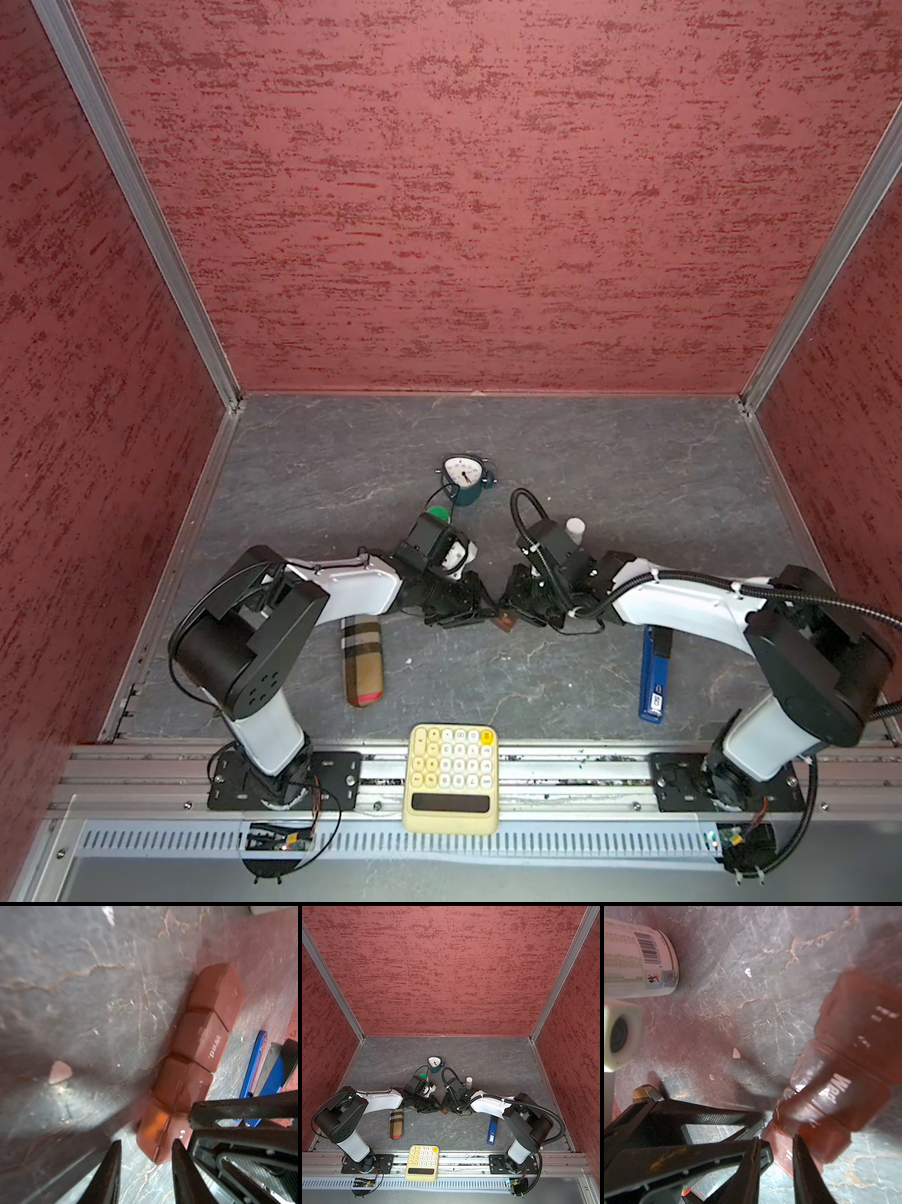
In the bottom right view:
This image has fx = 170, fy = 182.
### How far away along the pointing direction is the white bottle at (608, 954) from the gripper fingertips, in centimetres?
6.6 centimetres

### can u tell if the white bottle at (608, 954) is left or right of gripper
left

